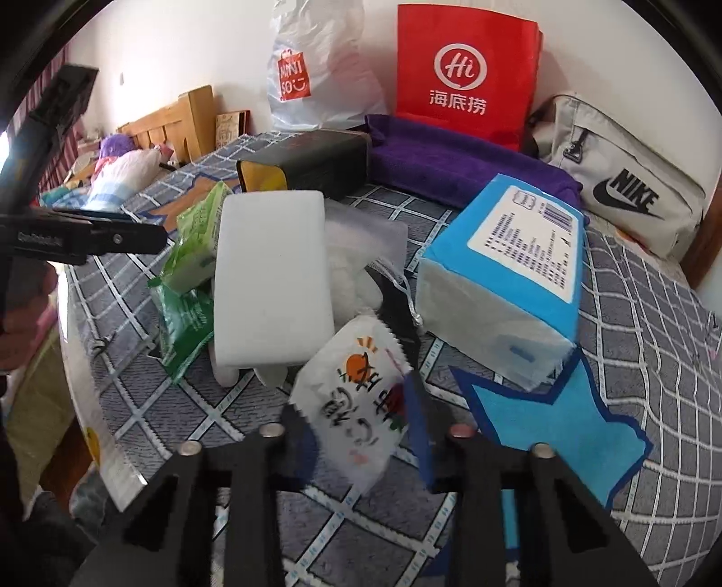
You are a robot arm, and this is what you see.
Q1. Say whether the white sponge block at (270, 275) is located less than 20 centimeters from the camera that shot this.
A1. Yep.

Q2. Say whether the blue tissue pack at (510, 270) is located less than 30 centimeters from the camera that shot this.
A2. Yep.

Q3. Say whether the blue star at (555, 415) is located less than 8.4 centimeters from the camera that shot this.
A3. Nope.

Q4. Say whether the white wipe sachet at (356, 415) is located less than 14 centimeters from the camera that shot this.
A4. Yep.

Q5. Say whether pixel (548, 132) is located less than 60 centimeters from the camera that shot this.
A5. Yep.

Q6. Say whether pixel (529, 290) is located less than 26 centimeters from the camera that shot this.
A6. Yep.

